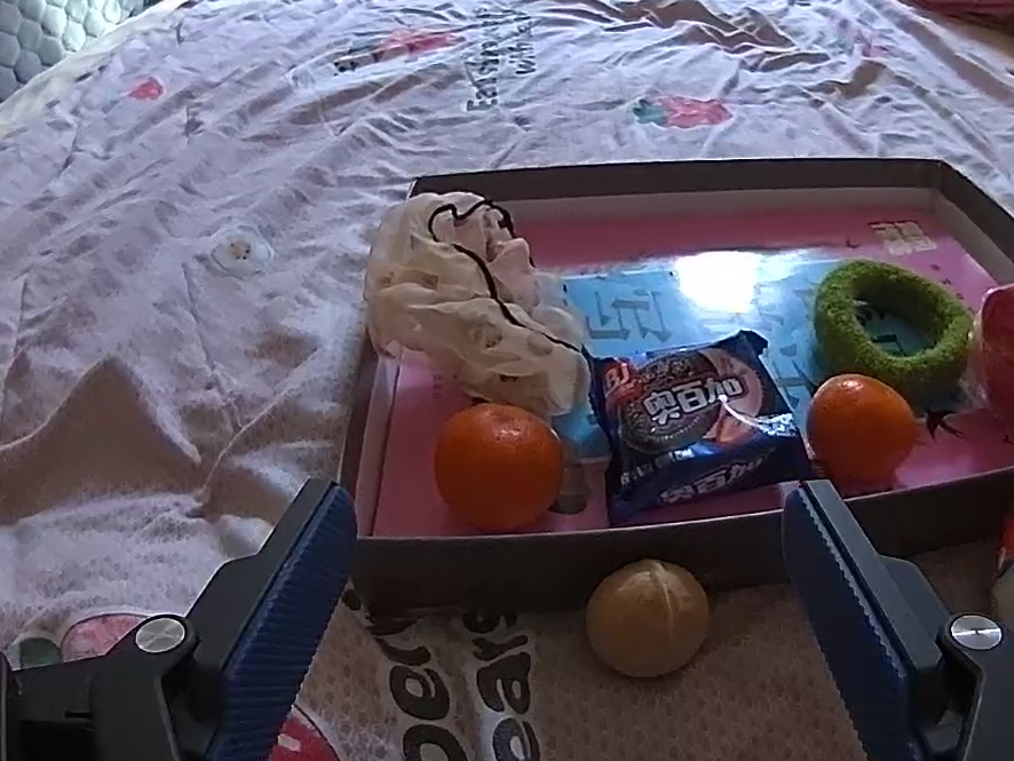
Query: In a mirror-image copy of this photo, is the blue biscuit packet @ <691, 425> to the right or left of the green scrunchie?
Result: right
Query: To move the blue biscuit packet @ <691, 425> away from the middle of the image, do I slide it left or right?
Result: right
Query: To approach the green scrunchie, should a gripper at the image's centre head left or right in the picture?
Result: right
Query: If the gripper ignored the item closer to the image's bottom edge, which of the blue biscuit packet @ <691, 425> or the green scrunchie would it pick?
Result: the green scrunchie
